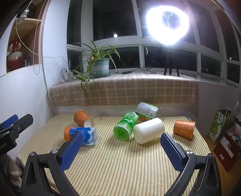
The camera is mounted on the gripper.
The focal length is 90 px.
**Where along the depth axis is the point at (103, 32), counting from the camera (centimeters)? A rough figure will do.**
Approximately 92 cm

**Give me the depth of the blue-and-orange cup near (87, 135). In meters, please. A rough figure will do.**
Approximately 0.28 m

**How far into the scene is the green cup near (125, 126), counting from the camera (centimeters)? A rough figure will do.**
Approximately 32 cm

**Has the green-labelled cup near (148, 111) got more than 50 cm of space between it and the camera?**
No

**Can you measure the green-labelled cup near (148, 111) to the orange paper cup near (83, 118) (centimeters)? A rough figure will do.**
Approximately 29 cm

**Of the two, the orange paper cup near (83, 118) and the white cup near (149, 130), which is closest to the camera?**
The white cup

